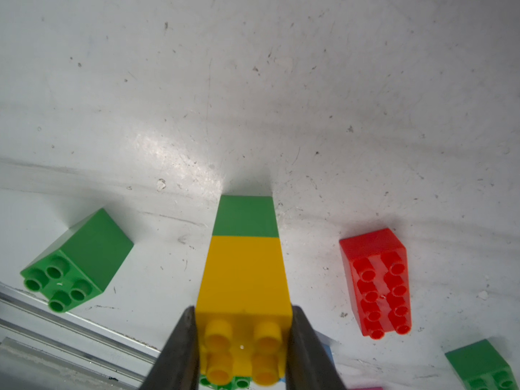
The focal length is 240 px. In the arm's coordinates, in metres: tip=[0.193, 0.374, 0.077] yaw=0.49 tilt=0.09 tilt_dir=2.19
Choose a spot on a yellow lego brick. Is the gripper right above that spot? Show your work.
Yellow lego brick: at (244, 304)
Where the gripper would land: (245, 321)
Error right in the image ≈ 0.000 m
Error up in the image ≈ 0.010 m
Image right, in the arm's axes = (cos(yaw), sin(yaw)) = (cos(0.49), sin(0.49)) = (0.882, 0.471)
Image up, in the arm's axes = (-sin(yaw), cos(yaw)) = (-0.471, 0.882)
Move = error right · image right + error up · image up = 0.000 · (0.882, 0.471) + 0.010 · (-0.471, 0.882) = (-0.005, 0.009) m
New position = tip + move = (0.193, 0.374) + (-0.005, 0.009) = (0.188, 0.383) m
Distance to move = √((-0.005)² + 0.009²) = 0.010 m
Lined up (within 0.02 m)? 0.010 < 0.02, so yes
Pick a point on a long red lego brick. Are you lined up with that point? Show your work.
Long red lego brick: at (374, 253)
Where the gripper would land: (245, 321)
Error right in the image ≈ 0.074 m
Error up in the image ≈ -0.004 m
Image right, in the arm's axes = (cos(yaw), sin(yaw)) = (cos(0.49), sin(0.49)) = (0.882, 0.471)
Image up, in the arm's axes = (-sin(yaw), cos(yaw)) = (-0.471, 0.882)
Move = error right · image right + error up · image up = 0.074 · (0.882, 0.471) + (-0.004) · (-0.471, 0.882) = (0.067, 0.031) m
New position = tip + move = (0.193, 0.374) + (0.067, 0.031) = (0.260, 0.405) m
Distance to move = √(0.067² + 0.031²) = 0.074 m
Lined up (within 0.02 m)? 0.074 ≥ 0.02, so no
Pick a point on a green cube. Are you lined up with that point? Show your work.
Green cube: at (73, 269)
Where the gripper would land: (245, 321)
Error right in the image ≈ -0.088 m
Error up in the image ≈ -0.002 m
Image right, in the arm's axes = (cos(yaw), sin(yaw)) = (cos(0.49), sin(0.49)) = (0.882, 0.471)
Image up, in the arm's axes = (-sin(yaw), cos(yaw)) = (-0.471, 0.882)
Move = error right · image right + error up · image up = -0.088 · (0.882, 0.471) + (-0.002) · (-0.471, 0.882) = (-0.077, -0.043) m
New position = tip + move = (0.193, 0.374) + (-0.077, -0.043) = (0.116, 0.331) m
Distance to move = √((-0.077)² + (-0.043)²) = 0.088 m
Lined up (within 0.02 m)? 0.088 ≥ 0.02, so no
